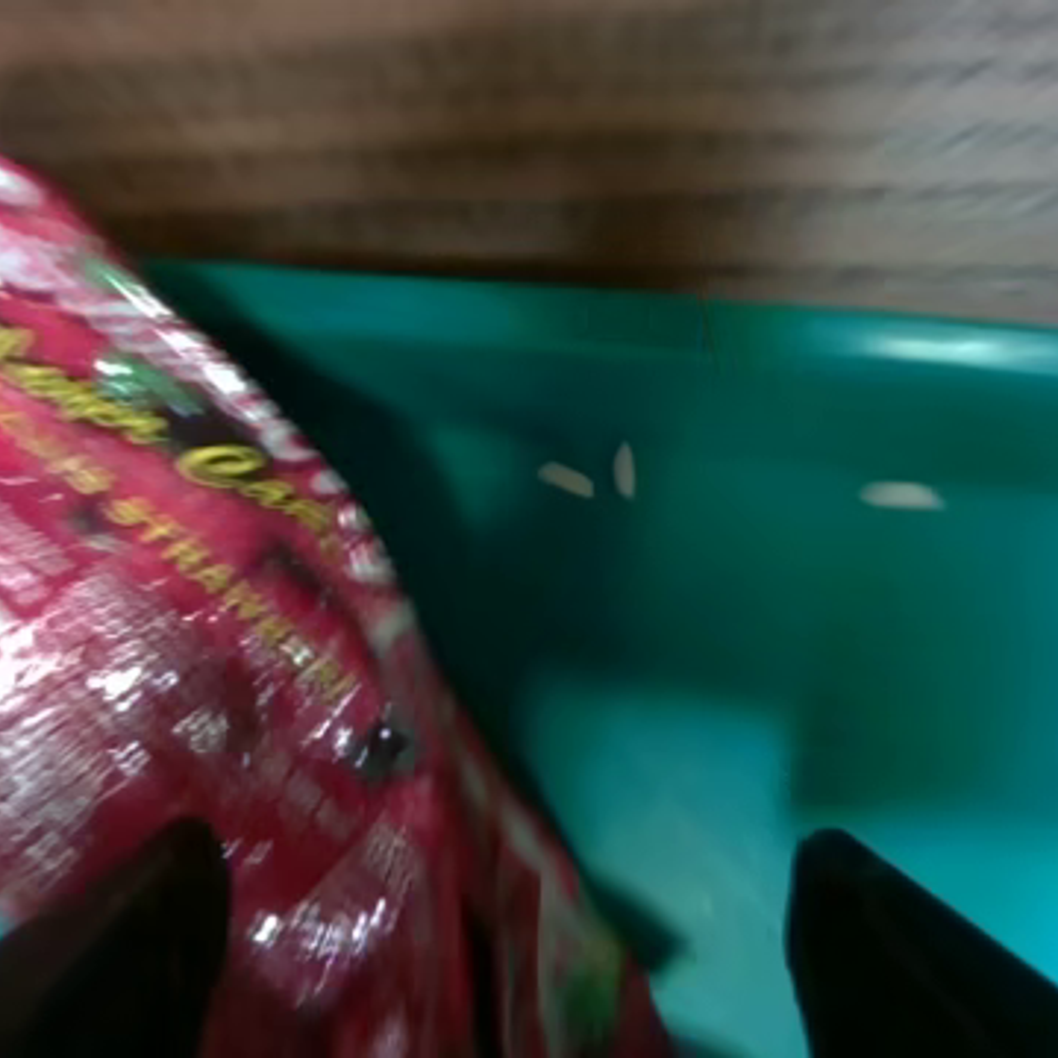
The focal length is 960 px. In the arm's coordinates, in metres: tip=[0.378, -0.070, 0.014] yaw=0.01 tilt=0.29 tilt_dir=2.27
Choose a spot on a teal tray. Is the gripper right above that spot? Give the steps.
Teal tray: pixel (774, 650)
Where the gripper would land: (502, 869)
Error right in the picture ≈ 0.027 m
Error up in the picture ≈ 0.018 m
Picture right, in the arm's axes = (cos(yaw), sin(yaw)) = (cos(0.01), sin(0.01)) = (1.000, 0.010)
Picture up, in the arm's axes = (-sin(yaw), cos(yaw)) = (-0.010, 1.000)
Move = error right * picture right + error up * picture up = 0.027 * (1.000, 0.010) + 0.018 * (-0.010, 1.000) = (0.027, 0.018) m
New position = tip + move = (0.378, -0.070) + (0.027, 0.018) = (0.405, -0.052) m
Distance to move = sqrt(0.027^2 + 0.018^2) = 0.032 m
Lined up (within 0.02 m)? 0.032 >= 0.02, so no
